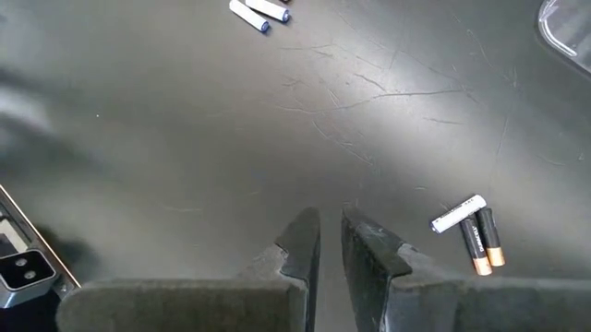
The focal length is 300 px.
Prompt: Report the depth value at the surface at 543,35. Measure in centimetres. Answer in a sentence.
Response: Looking through the camera, the surface at 543,35 is about 22.7 cm away.

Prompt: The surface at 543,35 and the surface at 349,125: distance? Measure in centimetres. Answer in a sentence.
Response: The real-world distance between the surface at 543,35 and the surface at 349,125 is approximately 16.1 cm.

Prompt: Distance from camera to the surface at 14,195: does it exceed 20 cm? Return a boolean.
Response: true

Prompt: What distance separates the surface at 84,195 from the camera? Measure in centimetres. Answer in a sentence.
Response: The estimated depth of the surface at 84,195 from the camera is 33.7 cm.

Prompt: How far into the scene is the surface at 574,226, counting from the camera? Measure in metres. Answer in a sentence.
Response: The distance from the camera to the surface at 574,226 is 0.222 m.

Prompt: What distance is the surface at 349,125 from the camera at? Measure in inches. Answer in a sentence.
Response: Relative to the camera, the surface at 349,125 sits at a depth of 10.4 in.

